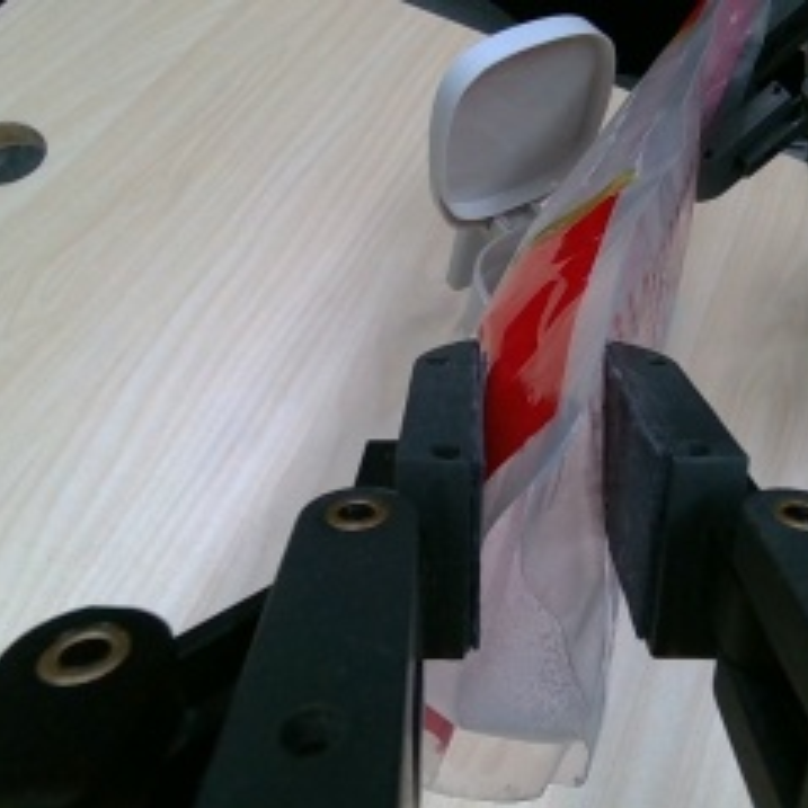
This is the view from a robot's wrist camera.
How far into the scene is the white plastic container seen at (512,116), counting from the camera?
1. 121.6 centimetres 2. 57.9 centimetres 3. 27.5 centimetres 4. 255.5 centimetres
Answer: 3. 27.5 centimetres
